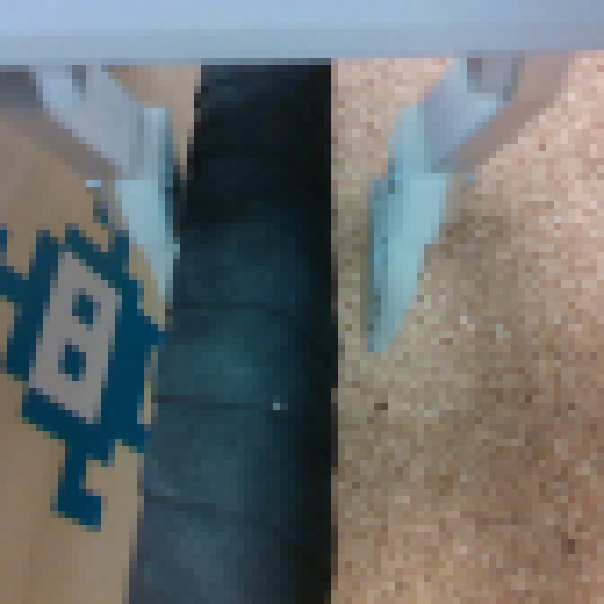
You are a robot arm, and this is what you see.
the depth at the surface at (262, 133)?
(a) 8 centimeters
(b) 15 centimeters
(b) 15 centimeters

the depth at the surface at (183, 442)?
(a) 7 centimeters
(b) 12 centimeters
(b) 12 centimeters

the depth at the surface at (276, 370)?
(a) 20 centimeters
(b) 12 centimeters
(b) 12 centimeters

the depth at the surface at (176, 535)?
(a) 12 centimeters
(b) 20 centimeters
(a) 12 centimeters

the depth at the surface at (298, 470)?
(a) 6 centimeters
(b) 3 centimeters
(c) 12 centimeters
(c) 12 centimeters

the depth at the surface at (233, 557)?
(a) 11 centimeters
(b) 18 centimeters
(a) 11 centimeters

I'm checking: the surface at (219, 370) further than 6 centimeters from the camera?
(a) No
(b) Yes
(b) Yes

